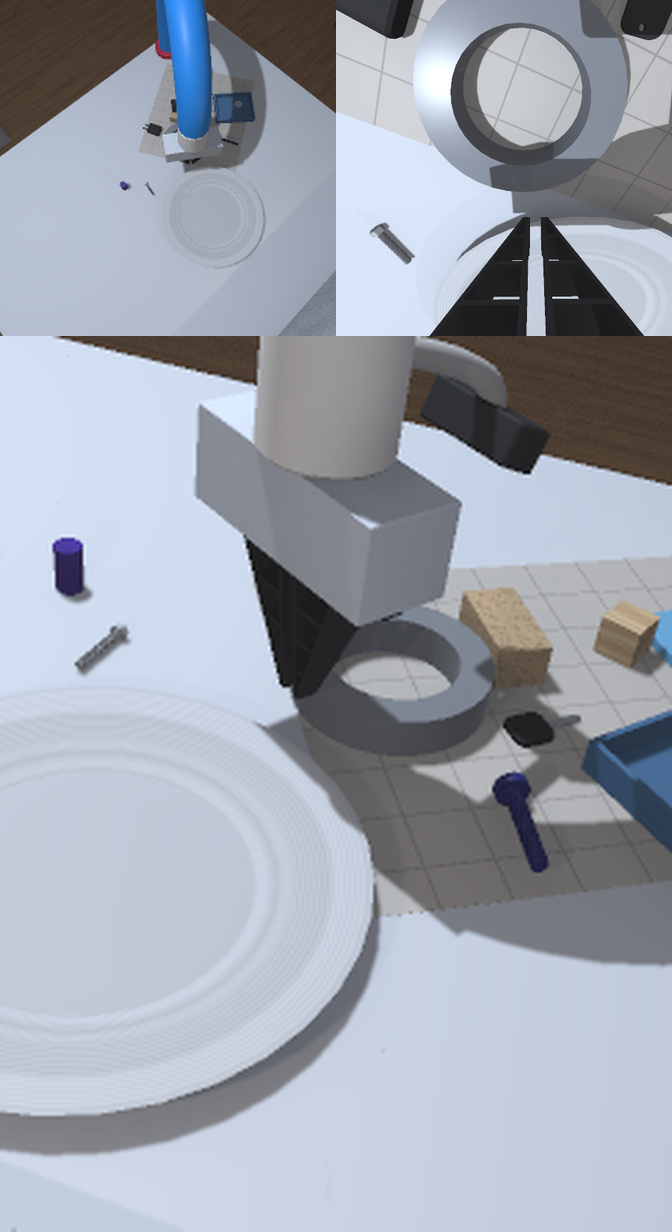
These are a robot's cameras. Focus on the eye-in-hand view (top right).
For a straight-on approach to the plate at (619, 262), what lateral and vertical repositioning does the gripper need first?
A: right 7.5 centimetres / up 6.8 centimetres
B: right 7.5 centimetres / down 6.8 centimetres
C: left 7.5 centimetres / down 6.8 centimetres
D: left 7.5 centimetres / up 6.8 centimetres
B
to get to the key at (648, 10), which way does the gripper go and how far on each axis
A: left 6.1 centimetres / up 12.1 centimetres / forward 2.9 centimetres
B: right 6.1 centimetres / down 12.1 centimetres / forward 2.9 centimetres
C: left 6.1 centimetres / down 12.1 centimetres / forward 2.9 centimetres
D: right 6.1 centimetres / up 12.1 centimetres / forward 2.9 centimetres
D
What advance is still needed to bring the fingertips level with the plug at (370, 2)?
1.4 centimetres
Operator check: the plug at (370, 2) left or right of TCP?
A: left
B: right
A
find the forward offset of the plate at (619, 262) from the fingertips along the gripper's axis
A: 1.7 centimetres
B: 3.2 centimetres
B
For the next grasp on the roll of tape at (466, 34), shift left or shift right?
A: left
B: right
A
